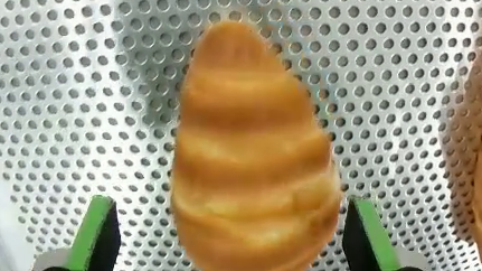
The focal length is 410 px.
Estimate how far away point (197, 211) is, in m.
0.141
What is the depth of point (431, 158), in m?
0.183
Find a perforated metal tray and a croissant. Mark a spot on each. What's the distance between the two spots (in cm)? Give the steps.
Perforated metal tray: pixel (19, 39), depth ~ 16.0 cm
Croissant: pixel (255, 164), depth ~ 13.6 cm
Difference in the image plane ~ 11.1 cm
Depth difference = 16.0 - 13.6 = 2.4 cm
Straight-line distance = sqrt(difference in the image plane**2 + depth difference**2) = sqrt(11.1**2 + 2.4**2) = 11.4 cm
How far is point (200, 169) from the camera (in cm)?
13.9
